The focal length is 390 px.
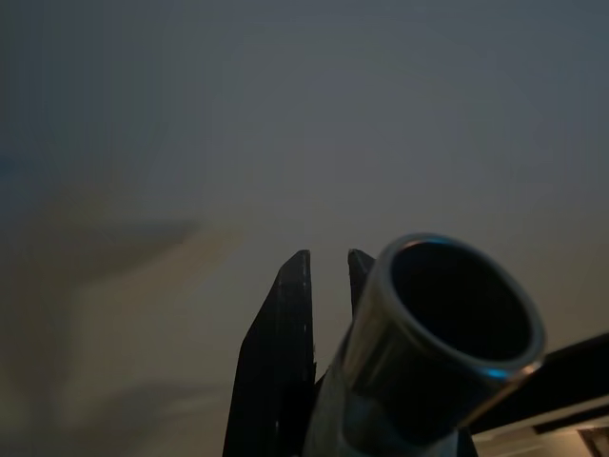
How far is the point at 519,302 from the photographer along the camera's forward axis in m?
0.061

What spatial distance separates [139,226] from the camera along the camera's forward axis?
6.13 inches

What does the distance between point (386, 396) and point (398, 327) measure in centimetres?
1.1

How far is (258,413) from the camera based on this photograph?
0.061 m

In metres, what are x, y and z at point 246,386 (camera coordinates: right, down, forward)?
(-0.010, 0.026, 0.065)

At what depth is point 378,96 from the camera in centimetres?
14.9

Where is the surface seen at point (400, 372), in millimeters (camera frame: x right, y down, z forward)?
(13, 20, 54)

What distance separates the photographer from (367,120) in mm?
153

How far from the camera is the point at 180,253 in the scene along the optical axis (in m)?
0.165

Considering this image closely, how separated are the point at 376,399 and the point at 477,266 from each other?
0.027 m

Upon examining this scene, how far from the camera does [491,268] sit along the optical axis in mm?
63

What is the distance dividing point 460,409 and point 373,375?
1.3 centimetres

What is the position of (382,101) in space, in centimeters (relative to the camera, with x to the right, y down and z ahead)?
(2.9, -4.9, 15.0)

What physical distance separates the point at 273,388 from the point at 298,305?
0.018 m

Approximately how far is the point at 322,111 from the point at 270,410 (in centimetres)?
11.5

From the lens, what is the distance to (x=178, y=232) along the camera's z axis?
160 mm

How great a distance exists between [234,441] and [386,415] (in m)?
0.023

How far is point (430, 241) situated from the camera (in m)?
0.064
